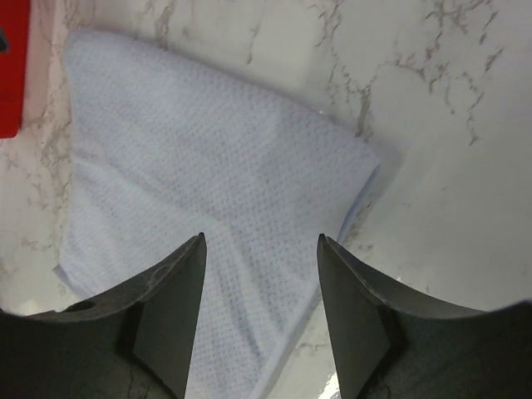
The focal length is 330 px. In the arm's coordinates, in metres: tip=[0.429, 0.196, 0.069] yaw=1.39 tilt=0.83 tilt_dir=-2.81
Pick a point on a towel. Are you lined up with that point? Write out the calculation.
Towel: at (187, 150)
Where the gripper would land, going straight down: (302, 221)
Offset right in the picture ≈ -0.087 m
Offset up in the picture ≈ 0.042 m
Picture right, in the arm's axes = (cos(yaw), sin(yaw)) = (cos(1.39), sin(1.39)) = (0.180, 0.984)
Picture up, in the arm's axes = (-sin(yaw), cos(yaw)) = (-0.984, 0.180)
Move = offset right × picture right + offset up × picture up = -0.087 × (0.180, 0.984) + 0.042 × (-0.984, 0.180) = (-0.057, -0.078) m
Target = tip + move = (0.429, 0.196) + (-0.057, -0.078) = (0.372, 0.118) m
Distance to move = √((-0.057)² + (-0.078)²) = 0.097 m
Lined up (within 0.02 m)? 0.097 ≥ 0.02, so no
